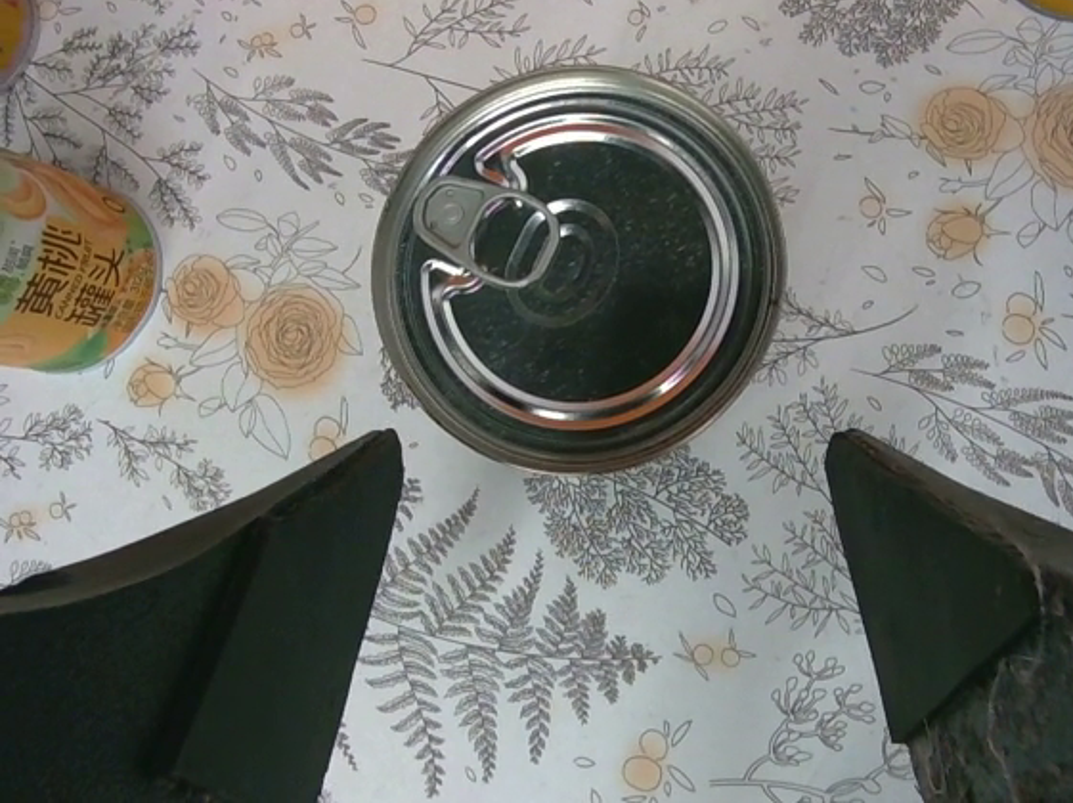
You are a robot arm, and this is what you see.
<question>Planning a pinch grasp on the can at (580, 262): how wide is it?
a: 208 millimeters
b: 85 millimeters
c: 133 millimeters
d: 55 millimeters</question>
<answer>b</answer>
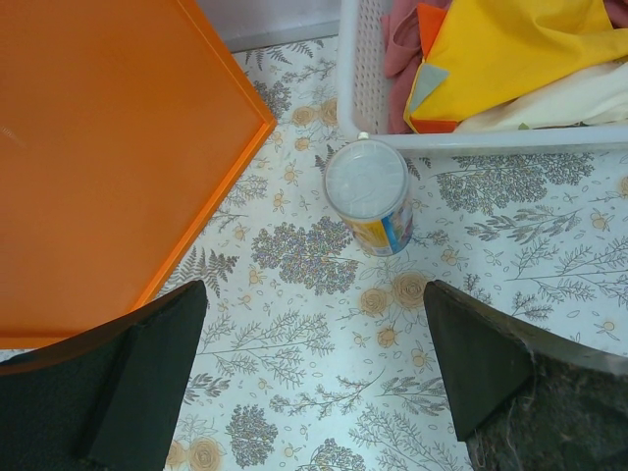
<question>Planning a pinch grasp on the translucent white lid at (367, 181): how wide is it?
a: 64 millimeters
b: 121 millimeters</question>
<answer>a</answer>
